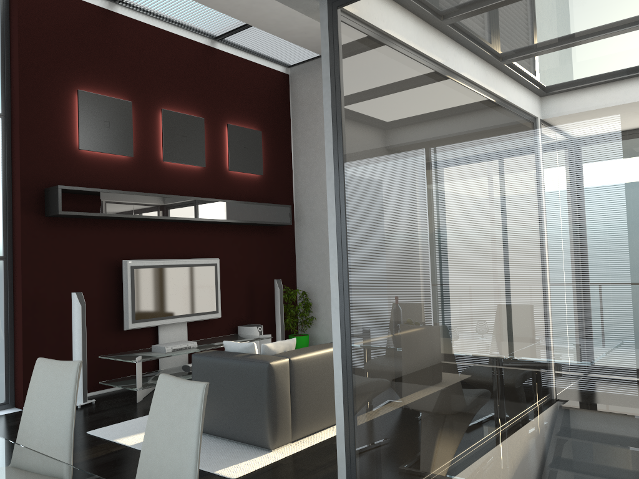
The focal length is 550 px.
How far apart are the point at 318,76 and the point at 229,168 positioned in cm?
217

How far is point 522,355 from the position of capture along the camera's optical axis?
85.2 inches

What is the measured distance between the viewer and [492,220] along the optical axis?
2245 millimetres

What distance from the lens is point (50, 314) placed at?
5875 millimetres

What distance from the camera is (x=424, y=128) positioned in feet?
8.03

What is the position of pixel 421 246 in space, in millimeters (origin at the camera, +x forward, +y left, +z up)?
(2449, -451, -32)

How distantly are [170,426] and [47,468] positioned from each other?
40 centimetres

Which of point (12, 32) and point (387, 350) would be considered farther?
point (12, 32)

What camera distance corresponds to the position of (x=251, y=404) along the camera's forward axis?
13.5 ft

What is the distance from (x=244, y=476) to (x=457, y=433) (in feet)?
5.97

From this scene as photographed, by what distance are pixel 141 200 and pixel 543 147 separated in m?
5.26

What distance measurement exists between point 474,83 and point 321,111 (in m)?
6.54

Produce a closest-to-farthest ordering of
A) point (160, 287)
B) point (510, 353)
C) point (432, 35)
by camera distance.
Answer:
point (510, 353) < point (432, 35) < point (160, 287)

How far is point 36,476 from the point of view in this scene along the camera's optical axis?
1.72 metres

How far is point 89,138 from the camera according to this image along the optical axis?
20.6 feet

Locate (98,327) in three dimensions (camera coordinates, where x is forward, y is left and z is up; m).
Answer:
(6.29, 2.51, -1.00)

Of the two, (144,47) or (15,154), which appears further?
(144,47)

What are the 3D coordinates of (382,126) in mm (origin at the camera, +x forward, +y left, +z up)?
(2582, -296, 528)

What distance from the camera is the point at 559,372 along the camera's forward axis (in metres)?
2.08

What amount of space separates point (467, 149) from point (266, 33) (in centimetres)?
619

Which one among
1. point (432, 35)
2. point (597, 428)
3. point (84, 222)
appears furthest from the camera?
point (84, 222)

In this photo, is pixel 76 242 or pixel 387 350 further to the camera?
pixel 76 242

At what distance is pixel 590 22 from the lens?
2023 mm
